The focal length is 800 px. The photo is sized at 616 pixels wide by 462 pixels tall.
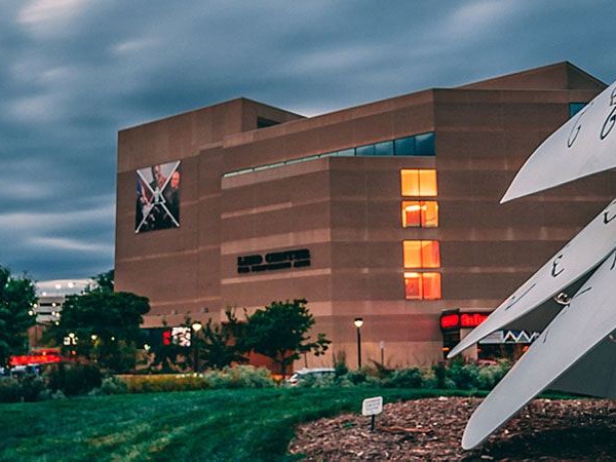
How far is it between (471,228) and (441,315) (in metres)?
6.95

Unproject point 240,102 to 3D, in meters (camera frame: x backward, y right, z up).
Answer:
(-73.20, -6.16, 11.80)

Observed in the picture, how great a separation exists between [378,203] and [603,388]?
51.2m

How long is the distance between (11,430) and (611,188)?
53702mm

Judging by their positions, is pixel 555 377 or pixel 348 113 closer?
pixel 555 377

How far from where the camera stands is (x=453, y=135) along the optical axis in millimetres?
61288

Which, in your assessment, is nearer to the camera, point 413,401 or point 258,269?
point 413,401

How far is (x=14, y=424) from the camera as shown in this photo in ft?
55.6

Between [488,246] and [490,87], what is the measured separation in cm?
1742

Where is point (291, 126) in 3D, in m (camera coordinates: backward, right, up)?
(-67.11, -1.42, 8.74)

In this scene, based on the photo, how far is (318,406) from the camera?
51.0ft

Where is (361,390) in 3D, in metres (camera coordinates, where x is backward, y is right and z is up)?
(-19.52, 1.31, -3.89)

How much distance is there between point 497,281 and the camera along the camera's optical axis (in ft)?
197

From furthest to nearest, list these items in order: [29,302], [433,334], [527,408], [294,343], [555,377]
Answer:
[433,334] → [294,343] → [29,302] → [527,408] → [555,377]

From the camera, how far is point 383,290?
60.5 meters

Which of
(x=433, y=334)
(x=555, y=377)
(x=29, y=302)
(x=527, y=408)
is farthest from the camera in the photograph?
(x=433, y=334)

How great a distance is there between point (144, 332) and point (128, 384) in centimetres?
5197

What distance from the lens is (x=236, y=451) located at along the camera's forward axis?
41.4ft

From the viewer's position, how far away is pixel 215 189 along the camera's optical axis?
72707 mm

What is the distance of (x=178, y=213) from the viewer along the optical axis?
7606 centimetres

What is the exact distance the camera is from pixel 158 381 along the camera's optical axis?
2654 cm

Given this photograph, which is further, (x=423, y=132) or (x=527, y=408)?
(x=423, y=132)

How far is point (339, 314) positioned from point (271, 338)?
10.7 m
